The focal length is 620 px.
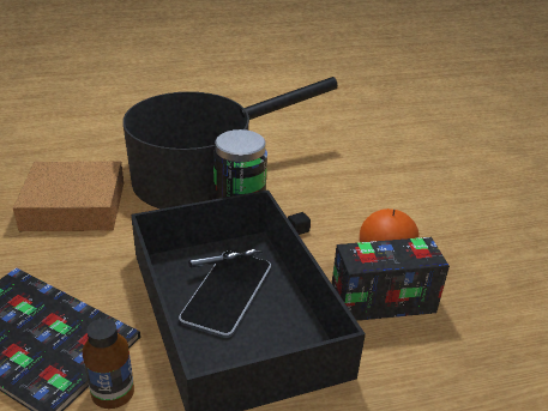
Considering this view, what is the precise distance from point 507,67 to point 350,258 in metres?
0.957

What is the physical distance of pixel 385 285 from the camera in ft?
2.530

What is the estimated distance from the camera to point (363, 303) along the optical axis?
2.568ft

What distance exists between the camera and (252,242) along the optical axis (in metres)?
0.919

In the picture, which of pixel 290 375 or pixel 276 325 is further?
pixel 276 325

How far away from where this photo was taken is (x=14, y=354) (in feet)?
2.339

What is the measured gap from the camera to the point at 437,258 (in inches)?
30.78

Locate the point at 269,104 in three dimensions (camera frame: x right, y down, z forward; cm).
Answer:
(-0.8, -16.5, 103.7)

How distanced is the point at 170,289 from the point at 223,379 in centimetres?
22.2

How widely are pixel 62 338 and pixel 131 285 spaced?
0.416 feet

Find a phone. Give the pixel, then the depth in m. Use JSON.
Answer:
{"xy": [224, 296], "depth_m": 0.810}

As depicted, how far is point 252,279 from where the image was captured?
839mm

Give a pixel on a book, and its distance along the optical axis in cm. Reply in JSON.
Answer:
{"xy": [23, 340], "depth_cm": 73.0}

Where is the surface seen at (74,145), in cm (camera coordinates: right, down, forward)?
(-36.6, -11.0, 114.0)

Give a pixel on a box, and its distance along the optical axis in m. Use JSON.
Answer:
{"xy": [390, 277], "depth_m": 0.764}

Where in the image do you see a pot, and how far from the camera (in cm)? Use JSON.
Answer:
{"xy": [190, 128], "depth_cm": 111.1}

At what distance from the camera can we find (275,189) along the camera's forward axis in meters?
1.044

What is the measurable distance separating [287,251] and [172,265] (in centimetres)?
16.3

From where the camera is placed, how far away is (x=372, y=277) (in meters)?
0.759
